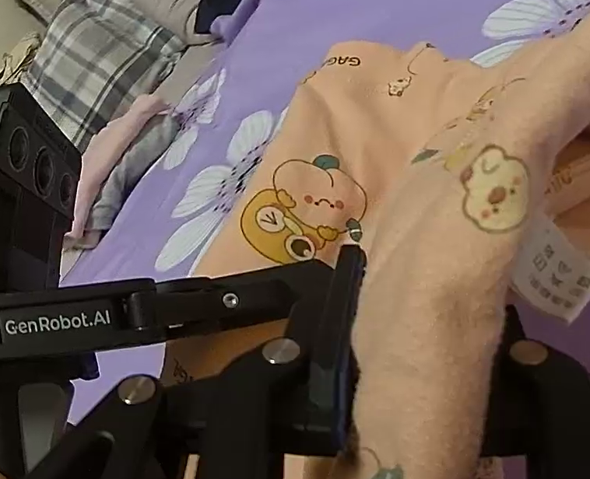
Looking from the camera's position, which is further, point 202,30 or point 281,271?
point 202,30

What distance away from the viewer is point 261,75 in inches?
23.15

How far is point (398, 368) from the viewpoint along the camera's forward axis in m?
0.08

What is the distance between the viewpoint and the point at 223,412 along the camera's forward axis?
76mm

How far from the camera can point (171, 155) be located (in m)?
0.66

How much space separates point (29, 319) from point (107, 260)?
20.17 inches

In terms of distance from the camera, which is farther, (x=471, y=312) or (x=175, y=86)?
(x=175, y=86)

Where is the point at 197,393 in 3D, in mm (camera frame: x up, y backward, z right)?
(-30, -88, -20)

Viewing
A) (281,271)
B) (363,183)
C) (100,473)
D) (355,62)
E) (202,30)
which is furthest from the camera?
(202,30)

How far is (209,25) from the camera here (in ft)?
2.65

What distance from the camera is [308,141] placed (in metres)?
0.20

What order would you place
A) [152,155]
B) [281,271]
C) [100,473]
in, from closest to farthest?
1. [100,473]
2. [281,271]
3. [152,155]

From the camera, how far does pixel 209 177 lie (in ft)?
1.78

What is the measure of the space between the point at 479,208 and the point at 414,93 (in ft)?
0.41

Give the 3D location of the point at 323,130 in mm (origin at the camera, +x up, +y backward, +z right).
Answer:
(47, -205, 12)

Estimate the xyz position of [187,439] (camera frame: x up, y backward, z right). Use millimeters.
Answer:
(-38, -83, -21)

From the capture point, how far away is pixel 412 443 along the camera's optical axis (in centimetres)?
7.3

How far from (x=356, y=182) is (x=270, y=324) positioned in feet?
0.22

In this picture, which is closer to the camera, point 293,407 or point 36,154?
point 293,407

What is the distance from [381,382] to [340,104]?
152mm

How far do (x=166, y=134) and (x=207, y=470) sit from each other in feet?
2.27

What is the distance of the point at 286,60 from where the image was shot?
0.57 metres
